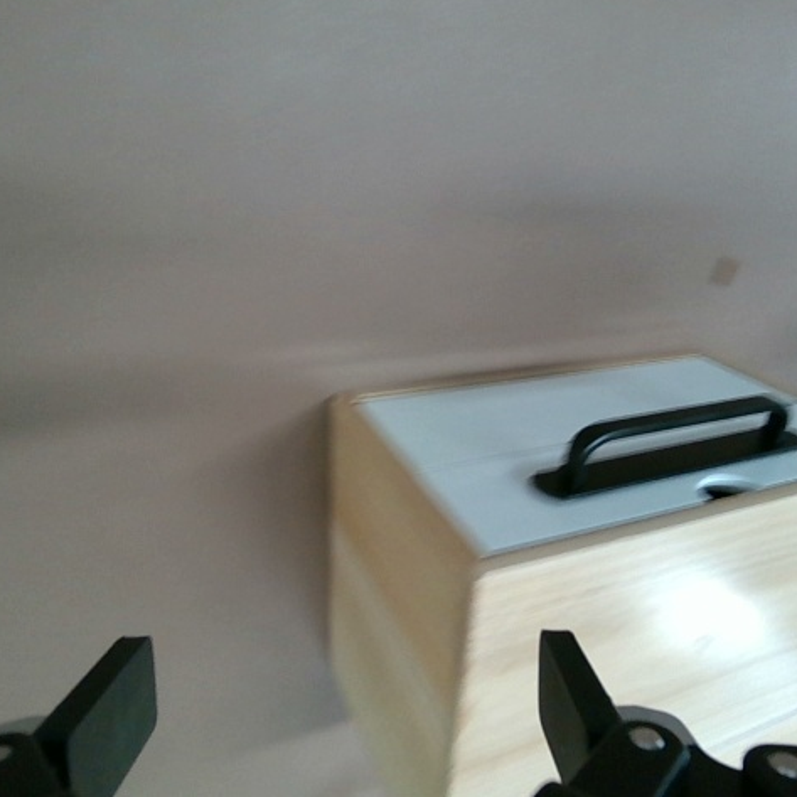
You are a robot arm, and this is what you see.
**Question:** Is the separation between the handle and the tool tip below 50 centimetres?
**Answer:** yep

